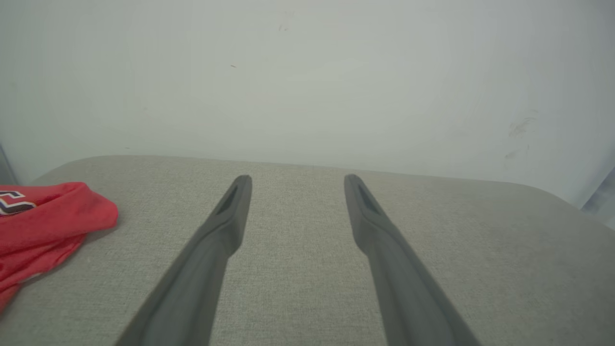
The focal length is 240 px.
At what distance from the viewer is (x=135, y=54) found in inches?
19.85

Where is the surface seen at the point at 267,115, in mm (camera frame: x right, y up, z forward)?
(-95, 124, 592)

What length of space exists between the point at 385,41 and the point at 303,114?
0.843 feet

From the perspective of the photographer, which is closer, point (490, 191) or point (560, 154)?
point (490, 191)

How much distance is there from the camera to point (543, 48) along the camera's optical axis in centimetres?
59.2

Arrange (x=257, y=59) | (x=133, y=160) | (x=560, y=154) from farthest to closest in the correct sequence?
(x=560, y=154) > (x=257, y=59) > (x=133, y=160)

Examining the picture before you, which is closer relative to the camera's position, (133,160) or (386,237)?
(386,237)

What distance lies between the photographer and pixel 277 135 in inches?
24.29

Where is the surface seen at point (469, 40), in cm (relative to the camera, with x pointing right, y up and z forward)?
(40.6, 30.9, 56.5)

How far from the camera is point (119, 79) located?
521 mm

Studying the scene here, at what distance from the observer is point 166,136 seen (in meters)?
0.588

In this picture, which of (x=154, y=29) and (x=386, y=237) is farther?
(x=154, y=29)

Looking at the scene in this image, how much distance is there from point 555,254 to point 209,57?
0.723 m

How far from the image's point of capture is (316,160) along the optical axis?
0.661m

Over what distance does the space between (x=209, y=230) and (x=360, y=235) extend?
2.00 inches

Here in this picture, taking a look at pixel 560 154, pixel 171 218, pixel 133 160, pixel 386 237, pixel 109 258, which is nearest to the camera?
pixel 386 237

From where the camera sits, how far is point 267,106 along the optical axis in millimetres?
582

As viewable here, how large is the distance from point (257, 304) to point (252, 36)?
1.691 ft

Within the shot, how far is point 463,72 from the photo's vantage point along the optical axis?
59.9 cm

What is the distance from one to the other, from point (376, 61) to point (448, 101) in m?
0.235

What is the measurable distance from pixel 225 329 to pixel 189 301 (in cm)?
17.4

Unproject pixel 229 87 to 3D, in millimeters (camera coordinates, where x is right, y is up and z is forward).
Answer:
(-179, 184, 555)

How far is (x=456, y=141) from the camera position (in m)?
0.683
